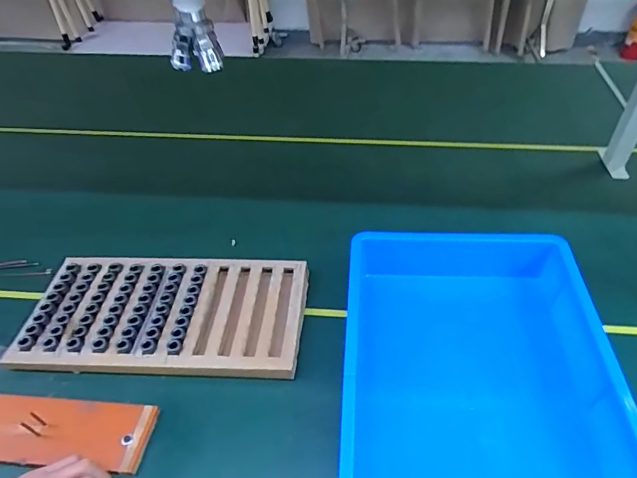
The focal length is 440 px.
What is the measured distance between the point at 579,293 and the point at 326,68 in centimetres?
83.1

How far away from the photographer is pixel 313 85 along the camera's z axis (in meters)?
1.151

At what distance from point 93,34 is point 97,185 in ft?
6.002

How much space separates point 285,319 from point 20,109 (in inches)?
36.47

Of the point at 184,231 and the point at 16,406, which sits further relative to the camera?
the point at 184,231

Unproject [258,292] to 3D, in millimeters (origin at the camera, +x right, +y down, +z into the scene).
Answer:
(-81, 73, 615)

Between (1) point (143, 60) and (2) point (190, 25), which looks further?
(1) point (143, 60)

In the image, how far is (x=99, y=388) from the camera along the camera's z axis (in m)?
0.551

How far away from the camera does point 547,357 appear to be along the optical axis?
20.08 inches

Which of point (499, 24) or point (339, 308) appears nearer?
point (339, 308)

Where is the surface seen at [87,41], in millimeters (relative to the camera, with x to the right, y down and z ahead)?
(-1109, -950, 2227)

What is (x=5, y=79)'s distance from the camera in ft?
3.796

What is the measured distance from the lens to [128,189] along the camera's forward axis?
80.2 cm

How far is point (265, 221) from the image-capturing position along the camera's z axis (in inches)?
29.43

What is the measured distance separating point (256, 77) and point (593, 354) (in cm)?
97.2

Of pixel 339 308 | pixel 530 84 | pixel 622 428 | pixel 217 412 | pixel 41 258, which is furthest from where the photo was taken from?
pixel 530 84

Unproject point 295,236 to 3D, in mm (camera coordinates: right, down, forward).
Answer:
(-36, -4, 723)

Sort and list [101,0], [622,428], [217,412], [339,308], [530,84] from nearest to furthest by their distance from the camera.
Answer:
[622,428]
[217,412]
[339,308]
[530,84]
[101,0]

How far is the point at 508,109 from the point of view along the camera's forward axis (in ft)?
3.968

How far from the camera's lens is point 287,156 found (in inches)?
34.32

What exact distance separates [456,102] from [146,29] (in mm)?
1799

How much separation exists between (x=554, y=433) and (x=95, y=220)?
0.726 meters

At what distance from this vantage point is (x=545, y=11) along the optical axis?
219.9 cm
